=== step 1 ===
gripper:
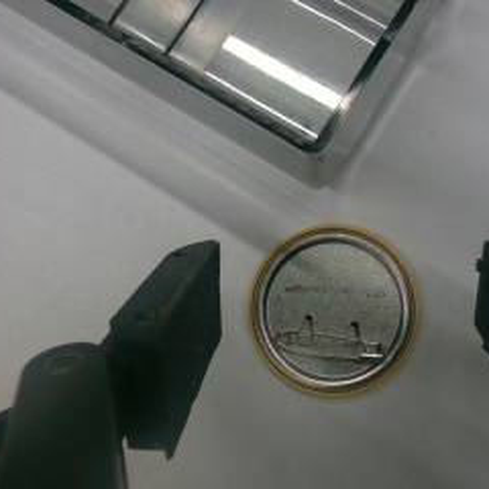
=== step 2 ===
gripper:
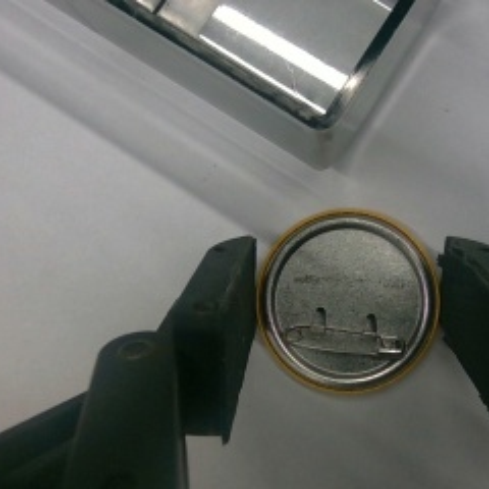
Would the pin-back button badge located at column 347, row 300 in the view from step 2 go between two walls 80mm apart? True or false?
True.
